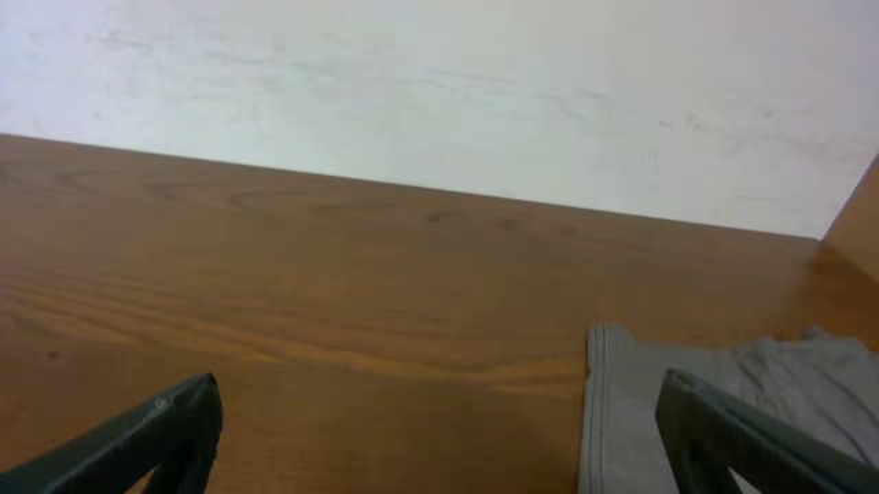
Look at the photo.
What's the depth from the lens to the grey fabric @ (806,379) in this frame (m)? 0.354 m
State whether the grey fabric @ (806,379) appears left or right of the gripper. right
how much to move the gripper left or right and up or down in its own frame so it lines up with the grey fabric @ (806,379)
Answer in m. 0.297 m right, 0.174 m down
